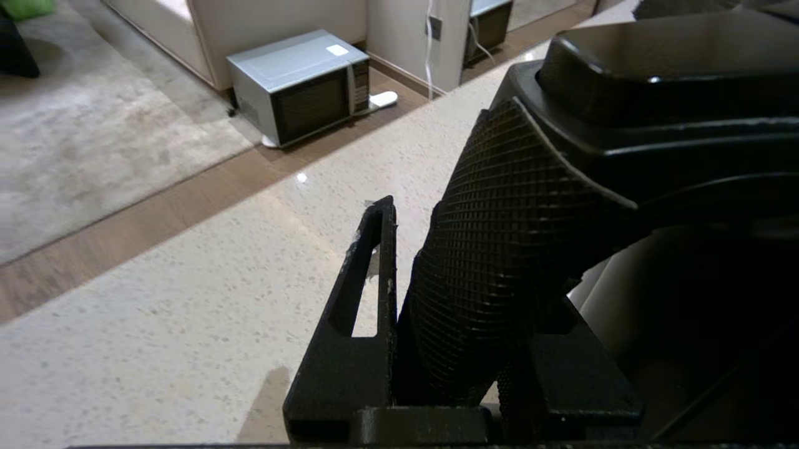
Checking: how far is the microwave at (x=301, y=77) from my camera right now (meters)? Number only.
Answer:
1.49
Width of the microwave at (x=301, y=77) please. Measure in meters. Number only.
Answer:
0.56
